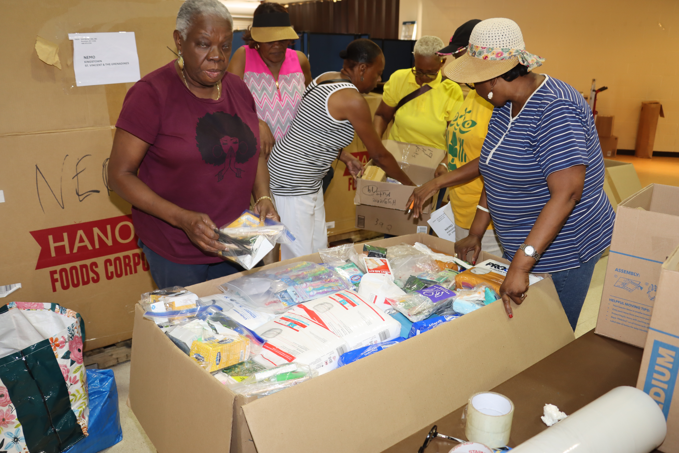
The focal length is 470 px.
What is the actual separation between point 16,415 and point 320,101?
1649 millimetres

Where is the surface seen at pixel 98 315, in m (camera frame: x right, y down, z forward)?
(-1.18, 0.44, 2.31)

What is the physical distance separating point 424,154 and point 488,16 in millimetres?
5902

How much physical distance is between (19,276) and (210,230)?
1.32m

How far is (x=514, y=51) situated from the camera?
131cm

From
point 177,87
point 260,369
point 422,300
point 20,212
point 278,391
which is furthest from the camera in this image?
point 20,212

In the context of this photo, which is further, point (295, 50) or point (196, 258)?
point (295, 50)

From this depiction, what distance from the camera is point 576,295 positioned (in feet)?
5.03

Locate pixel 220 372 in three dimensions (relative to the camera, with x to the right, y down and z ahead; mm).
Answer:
(-241, 295, 952)

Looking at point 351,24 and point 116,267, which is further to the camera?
point 351,24

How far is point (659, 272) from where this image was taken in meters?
0.95

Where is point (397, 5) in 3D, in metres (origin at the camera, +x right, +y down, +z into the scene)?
(1.05, -4.04, 8.60)

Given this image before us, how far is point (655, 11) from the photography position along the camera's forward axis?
693 cm

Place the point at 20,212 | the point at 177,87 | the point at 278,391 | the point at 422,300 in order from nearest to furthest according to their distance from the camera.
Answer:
the point at 278,391
the point at 422,300
the point at 177,87
the point at 20,212

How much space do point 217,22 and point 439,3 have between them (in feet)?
24.3

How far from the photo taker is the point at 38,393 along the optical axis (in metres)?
1.58

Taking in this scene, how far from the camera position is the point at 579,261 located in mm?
1506

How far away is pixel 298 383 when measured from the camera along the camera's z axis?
87 cm

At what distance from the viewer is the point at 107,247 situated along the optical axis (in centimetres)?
228

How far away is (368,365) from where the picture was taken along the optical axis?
0.91m

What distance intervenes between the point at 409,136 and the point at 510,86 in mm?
1443

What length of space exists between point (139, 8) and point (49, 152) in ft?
2.53

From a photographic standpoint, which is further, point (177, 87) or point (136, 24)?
point (136, 24)
